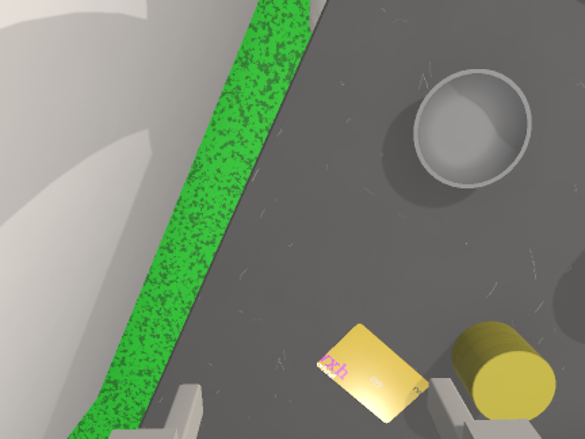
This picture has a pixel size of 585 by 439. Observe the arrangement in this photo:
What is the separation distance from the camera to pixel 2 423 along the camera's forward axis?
0.57 metres

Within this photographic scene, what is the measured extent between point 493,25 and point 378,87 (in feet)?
0.30

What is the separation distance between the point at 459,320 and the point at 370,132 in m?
0.17

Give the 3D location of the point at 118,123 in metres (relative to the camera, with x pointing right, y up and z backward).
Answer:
(-0.199, 0.109, -0.516)

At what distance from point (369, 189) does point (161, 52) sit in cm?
34.7

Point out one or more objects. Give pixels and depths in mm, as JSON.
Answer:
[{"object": "card", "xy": [373, 373], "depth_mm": 380}, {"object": "cylinder", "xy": [503, 371], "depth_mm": 323}, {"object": "bowl", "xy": [471, 128], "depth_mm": 331}]

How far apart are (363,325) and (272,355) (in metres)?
0.08

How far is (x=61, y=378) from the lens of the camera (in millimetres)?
755

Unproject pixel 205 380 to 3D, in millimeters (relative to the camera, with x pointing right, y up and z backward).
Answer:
(-76, -140, -387)

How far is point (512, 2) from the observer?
1.034 feet

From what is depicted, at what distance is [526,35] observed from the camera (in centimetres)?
32.0

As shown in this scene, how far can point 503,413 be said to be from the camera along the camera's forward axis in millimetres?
331

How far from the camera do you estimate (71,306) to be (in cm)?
63.8

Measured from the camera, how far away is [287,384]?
38.6 cm

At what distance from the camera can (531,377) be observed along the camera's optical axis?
323 mm
